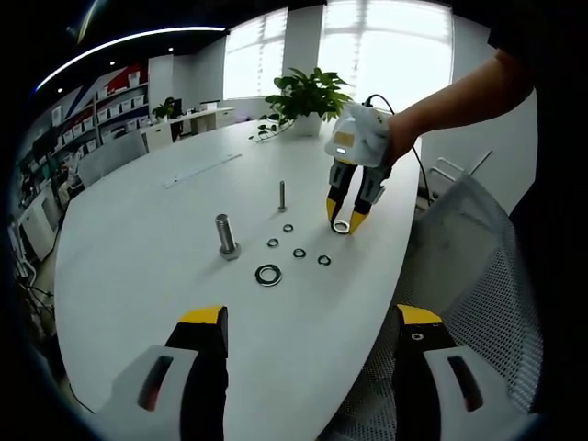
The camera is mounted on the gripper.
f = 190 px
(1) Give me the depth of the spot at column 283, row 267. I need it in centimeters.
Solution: 26.2 cm
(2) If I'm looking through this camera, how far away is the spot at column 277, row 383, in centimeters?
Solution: 14.1 cm
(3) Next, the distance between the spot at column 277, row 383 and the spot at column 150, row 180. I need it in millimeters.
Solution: 654 mm
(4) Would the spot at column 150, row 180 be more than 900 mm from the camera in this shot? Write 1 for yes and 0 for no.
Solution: 0
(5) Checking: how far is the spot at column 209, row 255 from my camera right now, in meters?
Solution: 0.266 m
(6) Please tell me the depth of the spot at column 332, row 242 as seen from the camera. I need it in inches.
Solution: 12.1 in
